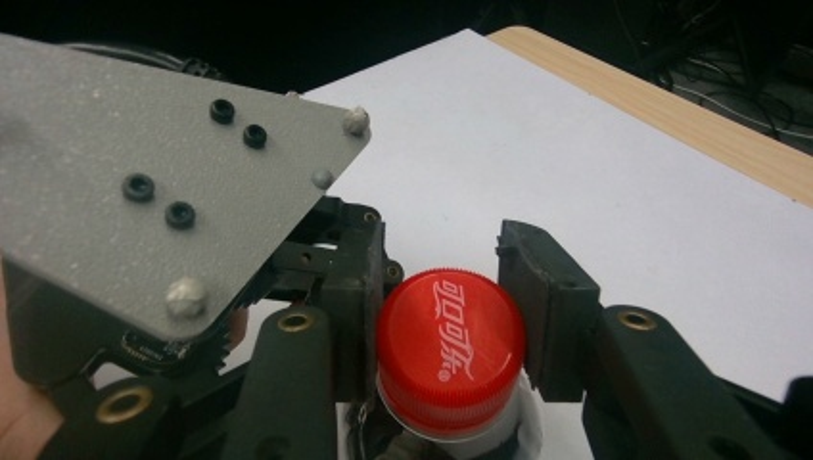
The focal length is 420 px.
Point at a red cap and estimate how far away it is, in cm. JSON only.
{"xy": [449, 340], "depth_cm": 9.2}
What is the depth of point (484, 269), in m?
0.304
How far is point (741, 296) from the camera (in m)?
0.276
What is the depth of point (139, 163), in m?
0.059
